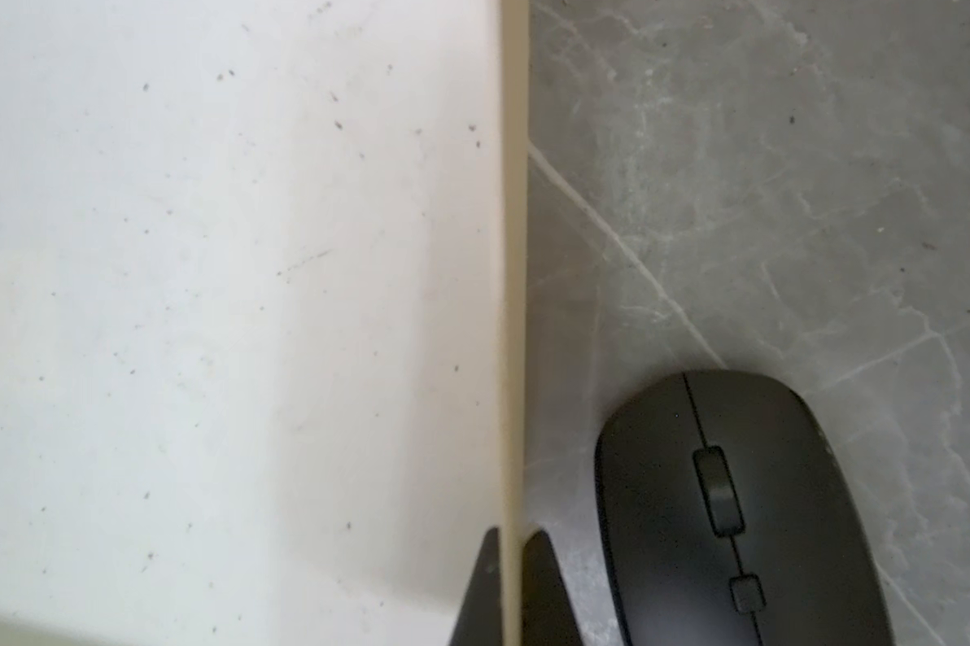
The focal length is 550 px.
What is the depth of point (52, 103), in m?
0.133
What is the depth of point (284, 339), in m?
0.125
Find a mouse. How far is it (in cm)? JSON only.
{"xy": [736, 544], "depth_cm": 12.1}
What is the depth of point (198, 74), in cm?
12.7
